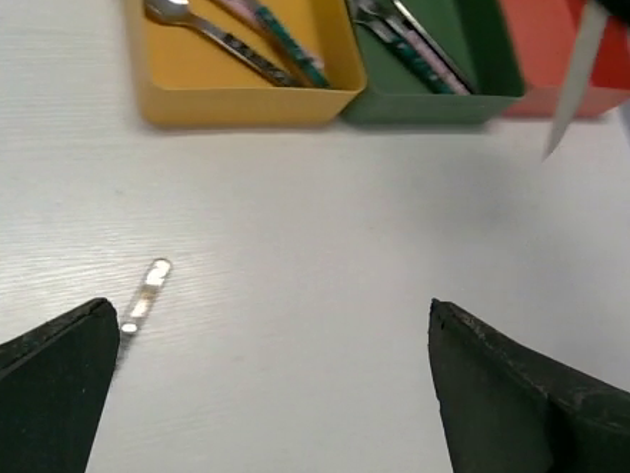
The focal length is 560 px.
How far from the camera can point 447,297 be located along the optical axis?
1.699 ft

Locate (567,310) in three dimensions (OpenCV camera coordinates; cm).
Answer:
(25.5, 7.5, 57.2)

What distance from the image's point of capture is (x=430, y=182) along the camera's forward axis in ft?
1.80

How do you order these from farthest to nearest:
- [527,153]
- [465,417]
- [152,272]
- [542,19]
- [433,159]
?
[542,19] > [527,153] > [433,159] > [152,272] > [465,417]

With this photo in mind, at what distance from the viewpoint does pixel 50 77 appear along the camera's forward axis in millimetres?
425

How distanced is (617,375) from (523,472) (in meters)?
0.57

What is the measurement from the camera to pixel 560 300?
572 millimetres

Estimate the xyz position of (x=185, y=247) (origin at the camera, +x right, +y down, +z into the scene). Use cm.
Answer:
(-10.1, 0.9, 43.1)

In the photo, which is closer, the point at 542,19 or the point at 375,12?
the point at 375,12

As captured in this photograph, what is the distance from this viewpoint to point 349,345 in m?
0.46

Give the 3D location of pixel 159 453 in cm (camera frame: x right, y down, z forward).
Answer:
(-10.8, 15.1, 38.1)

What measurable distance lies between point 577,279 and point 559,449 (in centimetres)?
56.7

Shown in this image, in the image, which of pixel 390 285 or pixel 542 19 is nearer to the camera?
pixel 390 285

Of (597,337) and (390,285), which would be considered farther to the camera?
(597,337)

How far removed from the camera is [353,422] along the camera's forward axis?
446 mm

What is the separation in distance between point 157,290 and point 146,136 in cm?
12.5

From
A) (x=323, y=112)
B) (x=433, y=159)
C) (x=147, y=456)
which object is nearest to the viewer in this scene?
(x=147, y=456)

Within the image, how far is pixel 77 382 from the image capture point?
0.393ft

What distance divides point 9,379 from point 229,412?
1.099ft

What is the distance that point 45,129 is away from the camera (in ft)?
1.35

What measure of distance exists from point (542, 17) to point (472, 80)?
0.554ft

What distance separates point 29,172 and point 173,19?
0.18 m

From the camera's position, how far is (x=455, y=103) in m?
0.53
